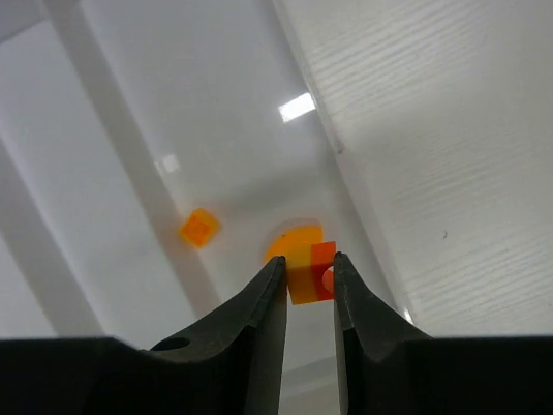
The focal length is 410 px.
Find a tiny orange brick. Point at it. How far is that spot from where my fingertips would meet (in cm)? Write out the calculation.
Where the fingertips would meet: at (311, 264), depth ≈ 14.9 cm
Tiny orange brick: at (201, 228), depth ≈ 23.1 cm
Ahead = object depth − fingertip depth = 23.1 − 14.9 = 8.2 cm
Right of the fingertips ≈ -6.5 cm
Down from the fingertips ≈ -0.9 cm
Straight-line distance = √(ahead² + right² + down²) = √(8.2² + (-6.5)² + (-0.9)²) = 10.5 cm
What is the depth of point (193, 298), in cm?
24.6
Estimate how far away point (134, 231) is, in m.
0.24
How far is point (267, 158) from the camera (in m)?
0.23
